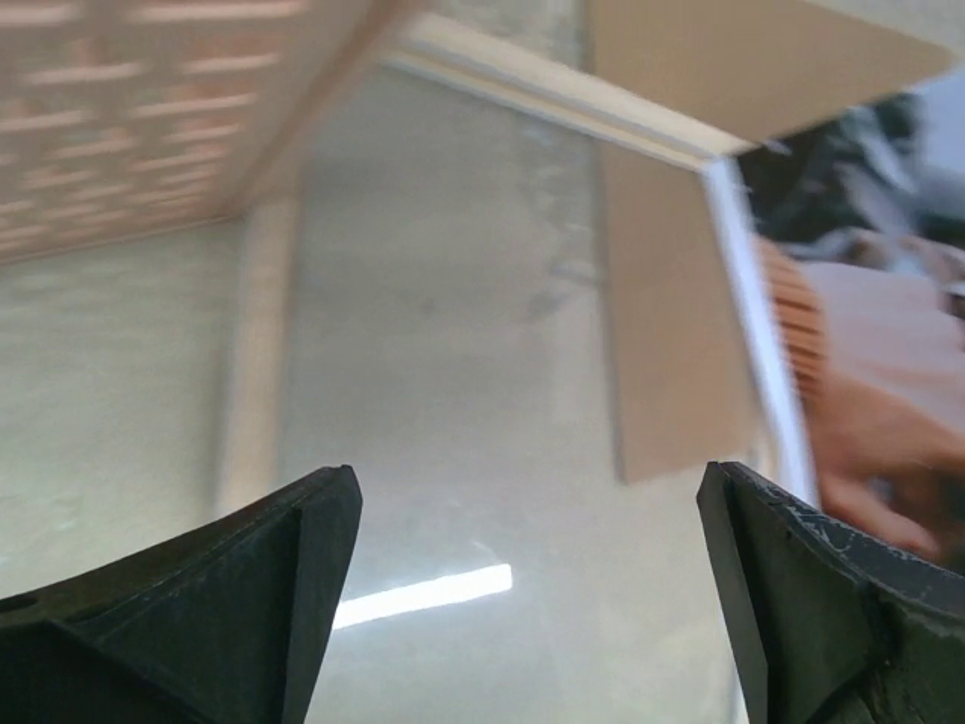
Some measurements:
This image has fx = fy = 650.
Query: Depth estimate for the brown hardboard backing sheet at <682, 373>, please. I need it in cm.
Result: 39.1 centimetres from the camera.
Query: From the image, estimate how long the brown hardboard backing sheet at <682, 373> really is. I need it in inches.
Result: About 7.1 inches, I think.
